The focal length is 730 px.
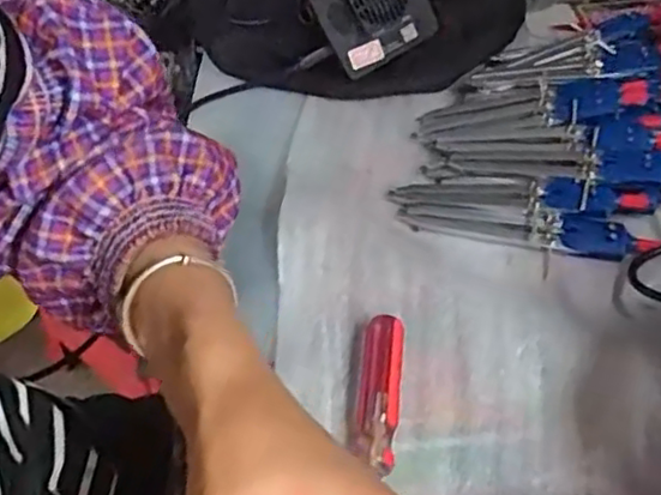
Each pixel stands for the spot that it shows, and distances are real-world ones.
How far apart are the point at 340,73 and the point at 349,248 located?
161mm

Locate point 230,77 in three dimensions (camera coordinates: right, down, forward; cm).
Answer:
(-7.8, -13.5, 56.9)

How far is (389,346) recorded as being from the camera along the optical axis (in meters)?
0.381

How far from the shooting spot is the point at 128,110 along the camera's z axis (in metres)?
0.364

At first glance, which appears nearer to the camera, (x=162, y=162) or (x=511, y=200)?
(x=162, y=162)

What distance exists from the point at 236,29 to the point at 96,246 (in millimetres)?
267

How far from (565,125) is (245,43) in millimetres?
247

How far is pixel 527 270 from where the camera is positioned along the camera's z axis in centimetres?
43.0

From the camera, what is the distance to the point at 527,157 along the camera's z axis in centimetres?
45.5

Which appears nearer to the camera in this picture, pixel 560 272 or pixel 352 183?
pixel 560 272

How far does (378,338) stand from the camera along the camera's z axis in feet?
1.271

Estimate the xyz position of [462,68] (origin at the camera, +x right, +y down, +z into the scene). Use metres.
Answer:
(0.102, -0.139, 0.554)

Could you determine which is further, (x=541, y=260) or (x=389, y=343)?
(x=541, y=260)

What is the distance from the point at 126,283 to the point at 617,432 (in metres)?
0.229

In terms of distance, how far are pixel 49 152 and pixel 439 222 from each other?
0.745 feet

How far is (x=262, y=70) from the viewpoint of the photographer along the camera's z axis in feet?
1.811

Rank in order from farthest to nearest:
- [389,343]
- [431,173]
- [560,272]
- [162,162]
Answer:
[431,173], [560,272], [389,343], [162,162]

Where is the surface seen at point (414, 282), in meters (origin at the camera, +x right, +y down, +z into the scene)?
(0.047, 0.018, 0.411)

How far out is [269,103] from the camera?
540mm

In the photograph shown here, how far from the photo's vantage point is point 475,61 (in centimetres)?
55.7

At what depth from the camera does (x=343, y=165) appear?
19.40 inches

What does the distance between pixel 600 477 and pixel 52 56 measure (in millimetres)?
302

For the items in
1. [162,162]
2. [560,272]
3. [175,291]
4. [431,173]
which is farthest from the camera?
[431,173]
